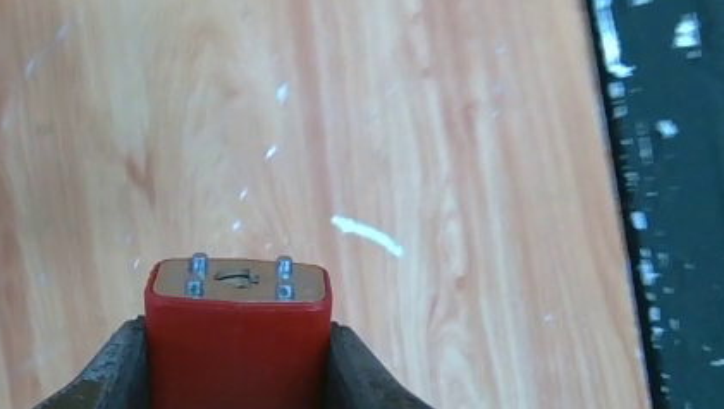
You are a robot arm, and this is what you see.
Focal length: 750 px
Q1. Check the photo: how much farther is pixel (606, 131) than pixel (47, 320) in cm? Format: JSON
A1. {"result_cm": 5.2}

Q2. pixel (427, 353) further than 20 cm from cam
Format: JSON
A2. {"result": true}

Q3. Could you estimate how far pixel (533, 31) is from the camera in cm? Format: JSON
A3. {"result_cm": 34.8}

